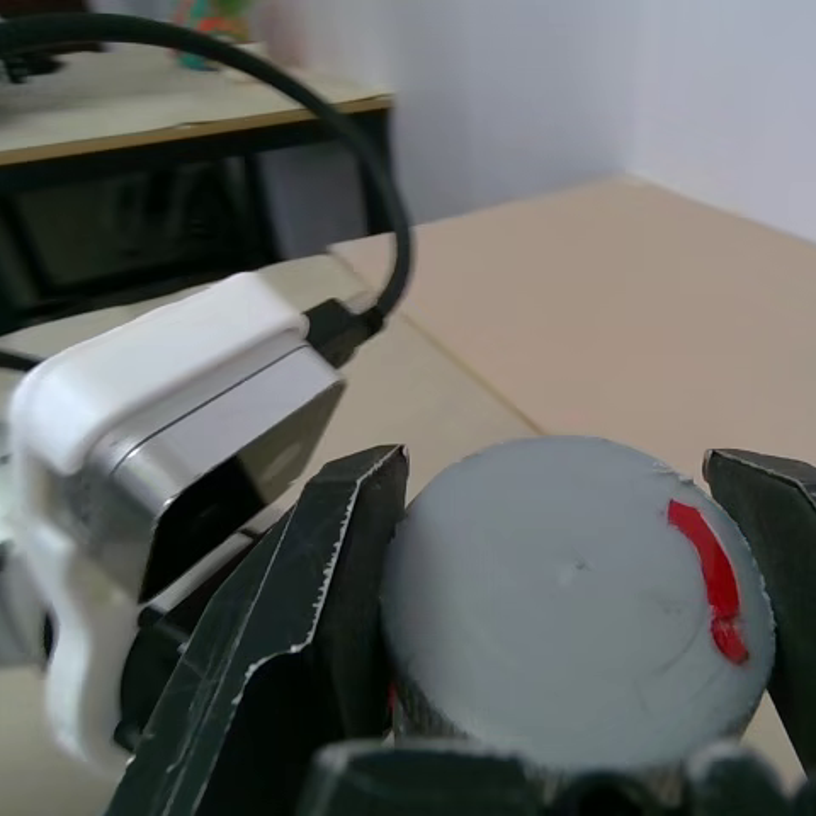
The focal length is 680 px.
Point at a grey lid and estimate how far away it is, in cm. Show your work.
Pixel: (568, 595)
Edge pixels: (388, 550), (769, 679)
Size in the image = √((769 − 388)² + (679 − 550)²) = 402 px
True size ≈ 4.5 cm
Distance from the camera = focal length × true size ÷ size in the image = 680 × 4.5 ÷ 402 = 7.6 cm
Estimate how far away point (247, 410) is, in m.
0.112
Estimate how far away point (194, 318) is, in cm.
11.2
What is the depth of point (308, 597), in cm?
6.2
